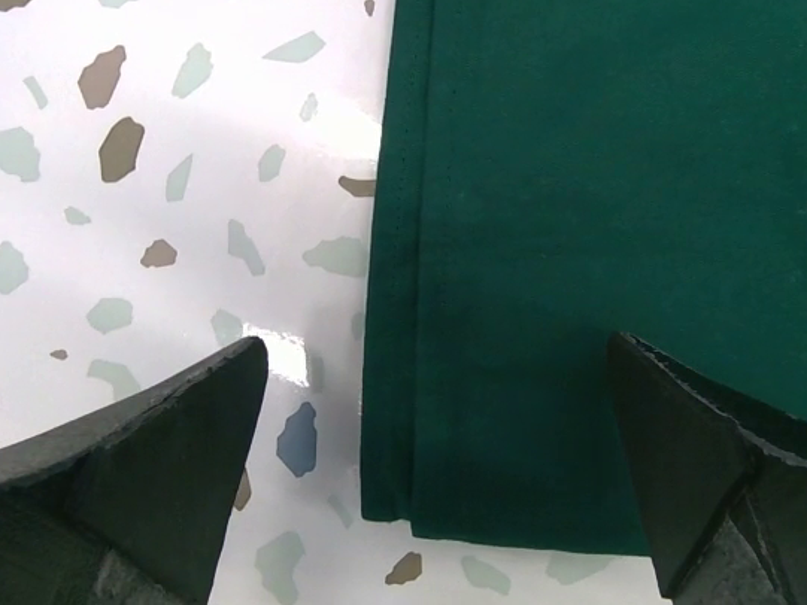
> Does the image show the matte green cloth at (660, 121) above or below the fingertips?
above
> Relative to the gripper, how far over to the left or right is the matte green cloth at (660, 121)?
right: 63 millimetres
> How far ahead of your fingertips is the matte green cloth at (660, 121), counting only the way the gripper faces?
56 millimetres
